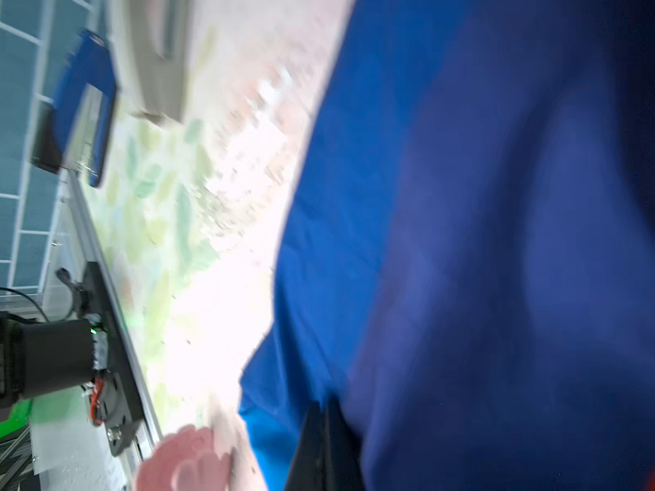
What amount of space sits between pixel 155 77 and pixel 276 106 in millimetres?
124

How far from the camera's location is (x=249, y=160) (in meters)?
0.16

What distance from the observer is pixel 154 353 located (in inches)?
8.78

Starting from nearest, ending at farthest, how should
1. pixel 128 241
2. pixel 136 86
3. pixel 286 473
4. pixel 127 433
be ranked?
pixel 286 473, pixel 136 86, pixel 127 433, pixel 128 241

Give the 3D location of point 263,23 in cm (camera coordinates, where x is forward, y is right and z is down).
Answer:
(15.4, -3.6, -11.5)

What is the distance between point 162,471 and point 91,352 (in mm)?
172

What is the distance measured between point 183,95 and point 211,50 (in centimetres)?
4.1

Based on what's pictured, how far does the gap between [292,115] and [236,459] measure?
0.593 feet

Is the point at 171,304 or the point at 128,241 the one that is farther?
the point at 128,241

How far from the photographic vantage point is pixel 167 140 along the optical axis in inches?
8.61

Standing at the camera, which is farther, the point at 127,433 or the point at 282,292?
the point at 127,433

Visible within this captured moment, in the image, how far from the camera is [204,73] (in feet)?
0.62

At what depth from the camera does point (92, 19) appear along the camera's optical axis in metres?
0.35

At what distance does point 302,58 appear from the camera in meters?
0.14

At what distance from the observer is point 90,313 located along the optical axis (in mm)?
262

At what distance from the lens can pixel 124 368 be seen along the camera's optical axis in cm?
23.9

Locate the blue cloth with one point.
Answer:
(516, 213)

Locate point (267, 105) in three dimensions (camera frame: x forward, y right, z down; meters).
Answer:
(0.150, -0.033, -0.070)
